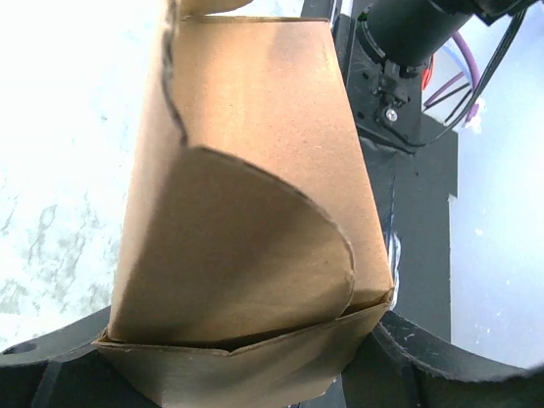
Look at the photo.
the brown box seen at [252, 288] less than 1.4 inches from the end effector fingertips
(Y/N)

N.

